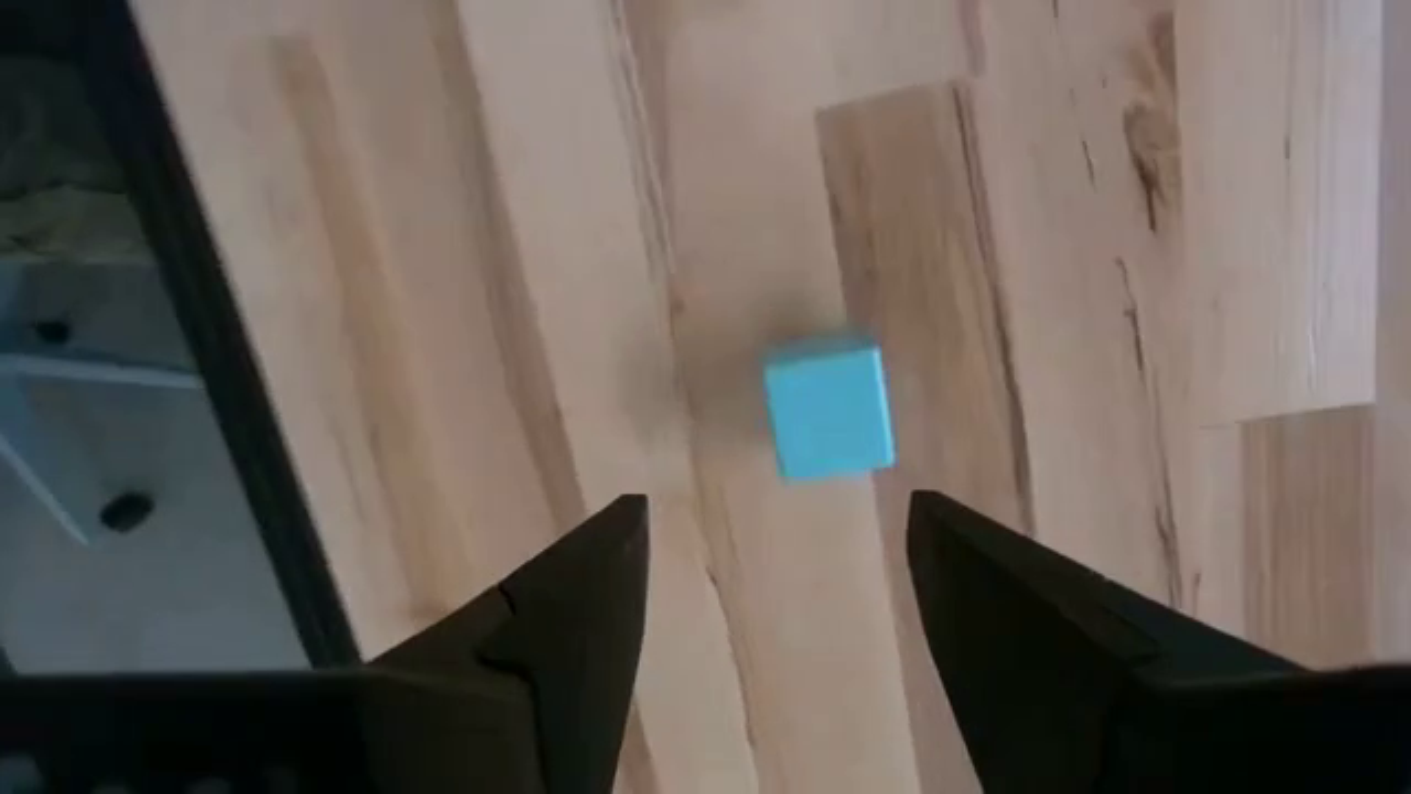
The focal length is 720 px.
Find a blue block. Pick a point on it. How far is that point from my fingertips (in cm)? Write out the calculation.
Where the fingertips would meet: pixel (791, 520), depth ≈ 10.9 cm
Blue block: pixel (825, 376), depth ≈ 17.3 cm
Ahead = object depth - fingertip depth = 17.3 - 10.9 = 6.4 cm
Right of the fingertips ≈ 1.5 cm
Down from the fingertips ≈ -2.4 cm
Straight-line distance = √(ahead² + right² + down²) = √(6.4² + 1.5² + (-2.4)²) = 7.0 cm
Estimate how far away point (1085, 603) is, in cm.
6.9
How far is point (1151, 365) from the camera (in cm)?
18.9
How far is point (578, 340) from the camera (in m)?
0.21
